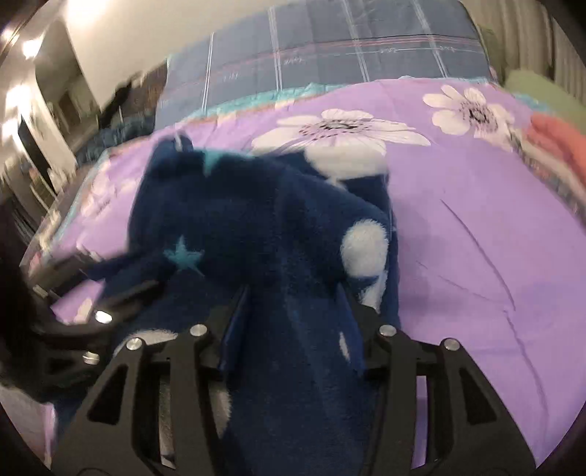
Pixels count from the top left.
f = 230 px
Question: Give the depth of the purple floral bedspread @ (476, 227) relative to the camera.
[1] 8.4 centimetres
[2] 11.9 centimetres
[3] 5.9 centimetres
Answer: [2]

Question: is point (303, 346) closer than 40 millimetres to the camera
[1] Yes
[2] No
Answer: [2]

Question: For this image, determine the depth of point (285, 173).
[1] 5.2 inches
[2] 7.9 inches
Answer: [1]

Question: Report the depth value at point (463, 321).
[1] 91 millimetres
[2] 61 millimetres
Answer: [1]

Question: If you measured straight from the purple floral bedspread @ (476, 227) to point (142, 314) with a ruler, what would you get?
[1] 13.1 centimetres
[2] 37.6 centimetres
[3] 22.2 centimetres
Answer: [3]

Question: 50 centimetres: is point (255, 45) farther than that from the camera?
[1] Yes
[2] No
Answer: [1]

